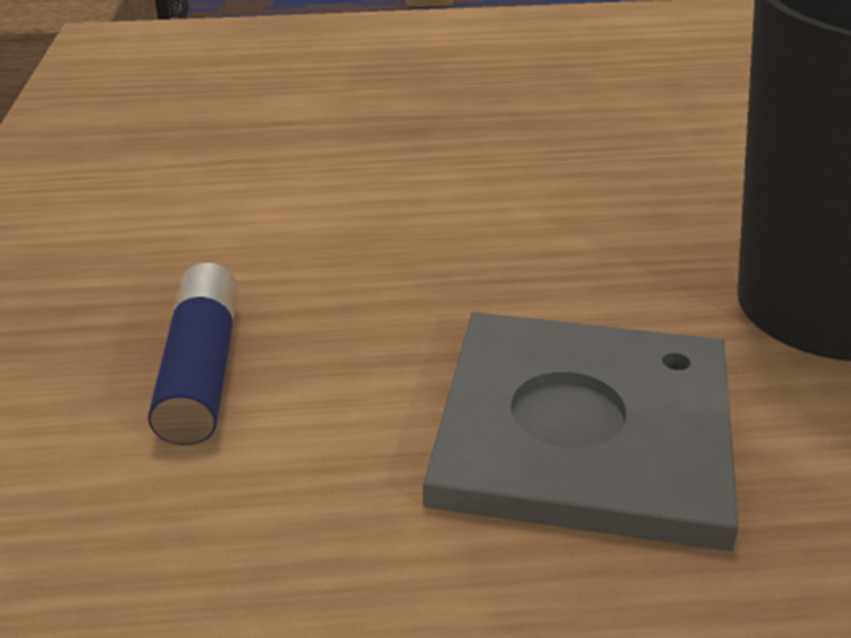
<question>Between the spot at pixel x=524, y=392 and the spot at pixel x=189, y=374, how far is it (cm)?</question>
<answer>9</answer>
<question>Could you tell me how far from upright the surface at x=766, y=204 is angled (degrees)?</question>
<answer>7</answer>
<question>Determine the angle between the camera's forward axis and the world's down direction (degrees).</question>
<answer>54</answer>
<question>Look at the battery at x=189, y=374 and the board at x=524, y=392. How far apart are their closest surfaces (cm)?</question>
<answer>6</answer>
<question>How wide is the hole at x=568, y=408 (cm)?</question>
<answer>3</answer>
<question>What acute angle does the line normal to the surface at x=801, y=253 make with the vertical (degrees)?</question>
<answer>83</answer>
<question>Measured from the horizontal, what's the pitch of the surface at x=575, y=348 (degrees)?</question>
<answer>0</answer>
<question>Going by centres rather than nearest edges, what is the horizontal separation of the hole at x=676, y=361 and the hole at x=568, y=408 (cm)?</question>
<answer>4</answer>
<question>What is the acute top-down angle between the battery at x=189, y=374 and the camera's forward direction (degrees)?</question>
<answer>3</answer>
